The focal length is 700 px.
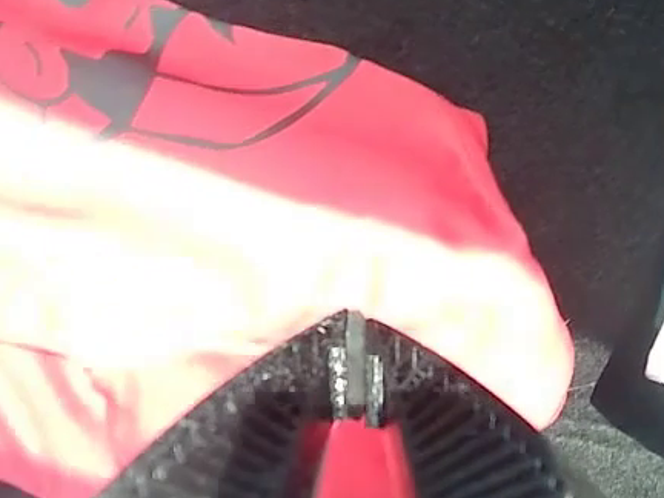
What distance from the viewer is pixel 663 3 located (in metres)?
0.227

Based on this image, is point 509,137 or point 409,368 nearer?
point 409,368

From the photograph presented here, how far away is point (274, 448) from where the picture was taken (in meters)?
0.100

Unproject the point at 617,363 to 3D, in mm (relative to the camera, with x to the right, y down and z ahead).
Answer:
(103, 42, 249)

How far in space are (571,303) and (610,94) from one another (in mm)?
75

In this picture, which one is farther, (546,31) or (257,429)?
(546,31)

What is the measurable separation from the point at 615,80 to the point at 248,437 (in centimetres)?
18.9

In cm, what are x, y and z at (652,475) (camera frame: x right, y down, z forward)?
(11.9, 8.4, 25.6)

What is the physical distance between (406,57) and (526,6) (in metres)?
0.044

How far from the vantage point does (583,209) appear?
23.9 centimetres

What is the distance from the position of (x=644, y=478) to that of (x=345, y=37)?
0.194 meters

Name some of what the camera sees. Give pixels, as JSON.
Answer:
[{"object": "red shirt", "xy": [206, 215]}]

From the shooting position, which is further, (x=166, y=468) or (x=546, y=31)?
(x=546, y=31)

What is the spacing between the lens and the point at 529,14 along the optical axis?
9.02 inches

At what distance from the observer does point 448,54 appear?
0.233 m

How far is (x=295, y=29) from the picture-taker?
23.3 cm

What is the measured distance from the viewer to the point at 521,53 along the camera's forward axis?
0.759ft

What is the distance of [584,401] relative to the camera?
25.2 cm
